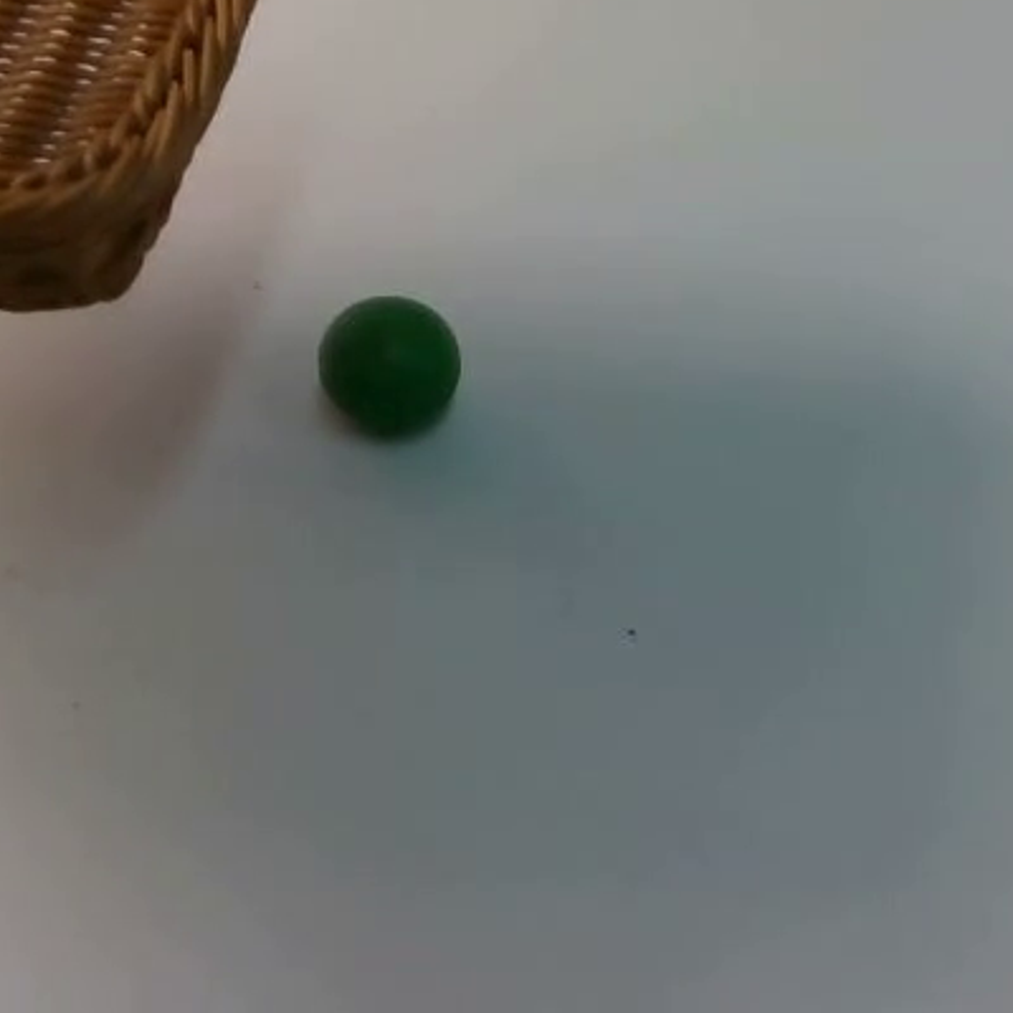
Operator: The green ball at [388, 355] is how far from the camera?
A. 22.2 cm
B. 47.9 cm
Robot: B
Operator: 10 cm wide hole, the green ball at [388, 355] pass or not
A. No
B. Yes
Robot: B
